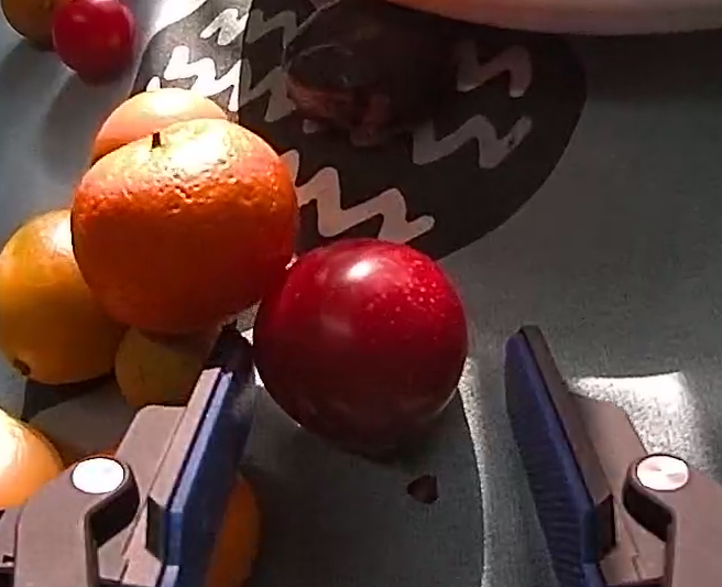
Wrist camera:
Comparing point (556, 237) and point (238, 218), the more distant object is point (556, 237).
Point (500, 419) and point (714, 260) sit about 57 mm from each other.
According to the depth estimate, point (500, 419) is 130 mm from the camera.
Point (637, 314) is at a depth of 131 mm.
